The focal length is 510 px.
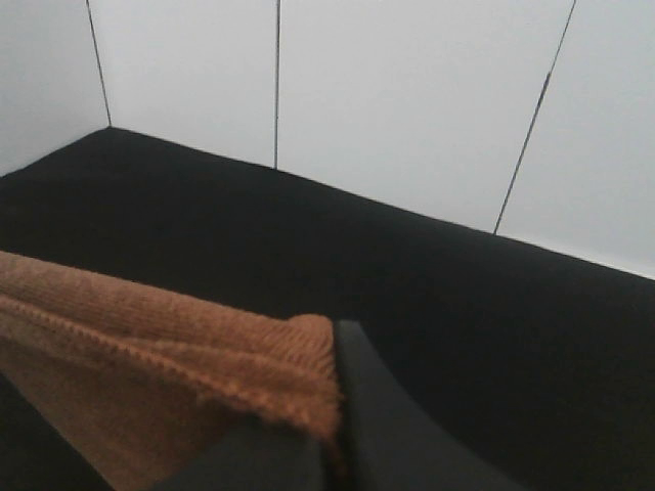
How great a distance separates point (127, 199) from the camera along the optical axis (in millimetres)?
760

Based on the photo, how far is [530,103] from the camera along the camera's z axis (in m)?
0.619

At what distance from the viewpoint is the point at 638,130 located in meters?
0.590

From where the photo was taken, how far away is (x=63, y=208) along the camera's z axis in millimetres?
733

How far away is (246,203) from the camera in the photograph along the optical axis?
76.5 cm

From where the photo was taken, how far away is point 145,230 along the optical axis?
0.703 m

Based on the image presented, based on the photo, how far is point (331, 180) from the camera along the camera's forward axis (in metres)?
0.800

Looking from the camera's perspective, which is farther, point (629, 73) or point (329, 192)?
point (329, 192)

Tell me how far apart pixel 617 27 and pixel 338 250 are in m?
0.404

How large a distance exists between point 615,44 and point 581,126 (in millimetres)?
95

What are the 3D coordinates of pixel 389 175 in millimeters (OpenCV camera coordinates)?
(90, -77, 750)

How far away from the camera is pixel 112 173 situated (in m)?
0.792

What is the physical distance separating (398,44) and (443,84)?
2.97 inches

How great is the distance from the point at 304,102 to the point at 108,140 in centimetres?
37.2

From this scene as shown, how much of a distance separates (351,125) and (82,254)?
398mm

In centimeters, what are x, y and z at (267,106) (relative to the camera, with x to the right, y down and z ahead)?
(-9.1, -18.4, 77.9)

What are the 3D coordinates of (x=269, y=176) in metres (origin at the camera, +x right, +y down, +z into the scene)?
(-0.094, -0.083, 0.827)

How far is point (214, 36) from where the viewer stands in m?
0.752

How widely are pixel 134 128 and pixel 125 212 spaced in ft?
0.822
